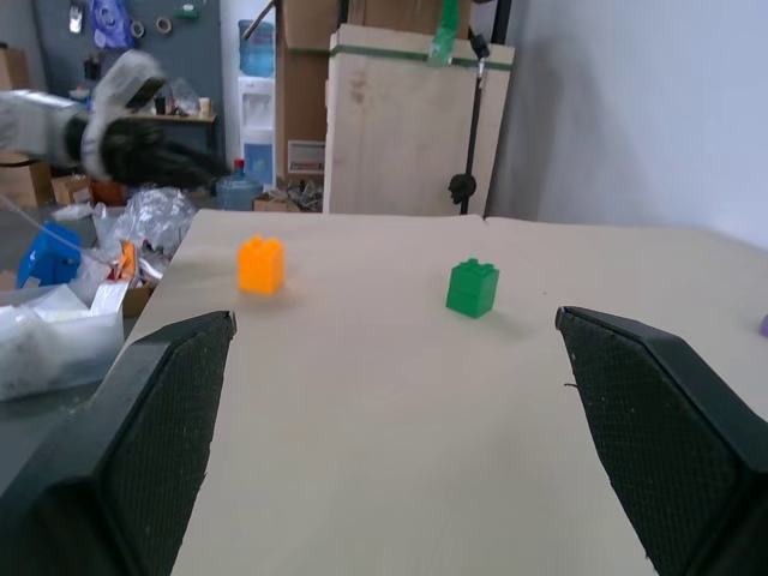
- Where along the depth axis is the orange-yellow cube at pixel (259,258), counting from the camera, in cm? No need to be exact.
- Approximately 40 cm
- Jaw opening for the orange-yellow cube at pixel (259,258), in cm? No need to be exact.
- Approximately 4 cm
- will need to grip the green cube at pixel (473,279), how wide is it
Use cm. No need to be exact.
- Approximately 4 cm
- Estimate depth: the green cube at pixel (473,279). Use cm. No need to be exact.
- Approximately 40 cm
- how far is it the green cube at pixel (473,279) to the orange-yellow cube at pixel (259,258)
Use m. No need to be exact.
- Approximately 0.18 m
